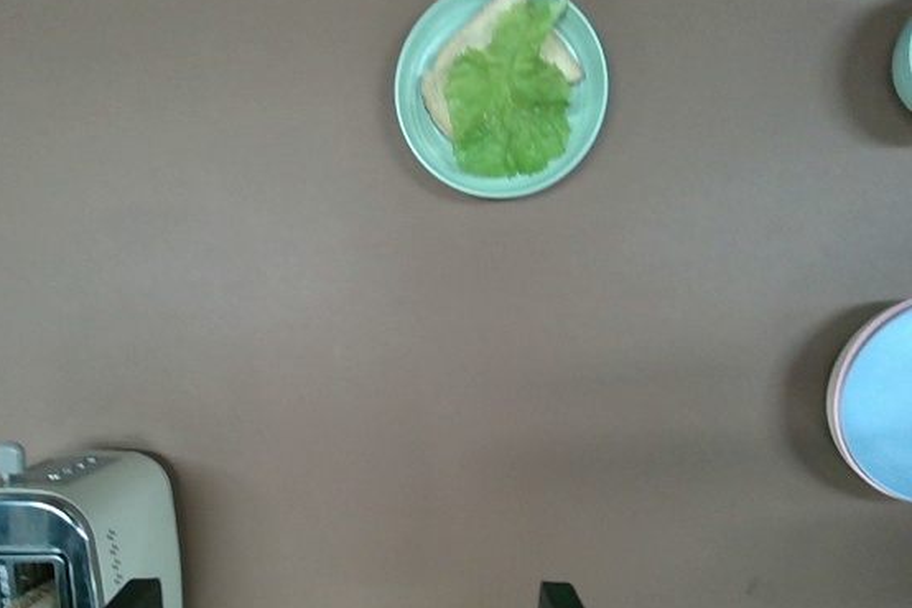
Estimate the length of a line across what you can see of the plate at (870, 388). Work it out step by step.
Actual size: about 15.0 cm
Opposite edges: (869, 323), (869, 481)
Size in pixels = 481 - 323 = 158 px
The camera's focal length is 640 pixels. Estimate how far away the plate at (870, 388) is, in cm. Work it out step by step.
Distance from the camera = focal length * actual size / size in pixels = 640 * 15.0 / 158 = 60.8 cm
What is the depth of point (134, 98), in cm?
63.5
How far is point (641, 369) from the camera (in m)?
0.632
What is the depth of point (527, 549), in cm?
65.9
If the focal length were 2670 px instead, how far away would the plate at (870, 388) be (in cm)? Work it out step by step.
Distance from the camera = focal length * actual size / size in pixels = 2670 * 15.0 / 158 = 253.5 cm
